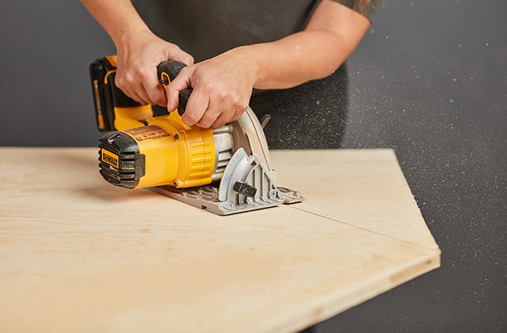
1. From this vantage point, how far off is the yellow saw housing at (x=158, y=155)?
Approximately 1.2 metres.
